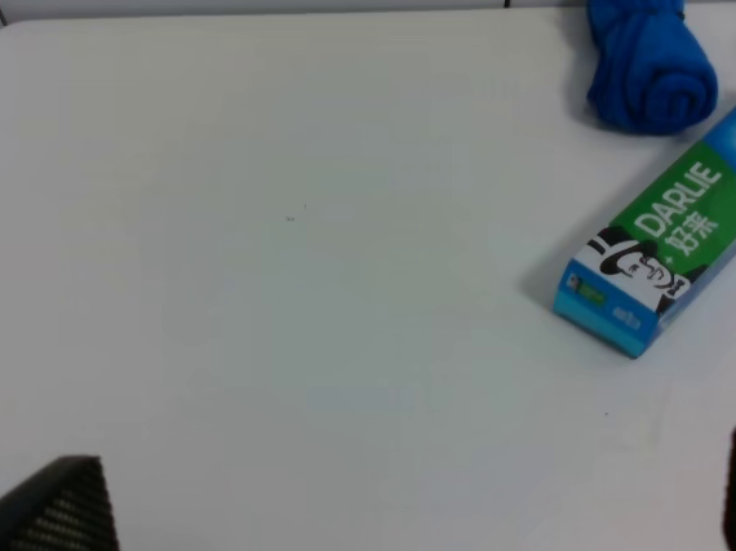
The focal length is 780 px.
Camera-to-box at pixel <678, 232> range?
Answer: 42.5 cm
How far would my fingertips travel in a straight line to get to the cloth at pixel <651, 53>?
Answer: 44.6 cm
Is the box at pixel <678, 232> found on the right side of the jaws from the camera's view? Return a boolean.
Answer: True
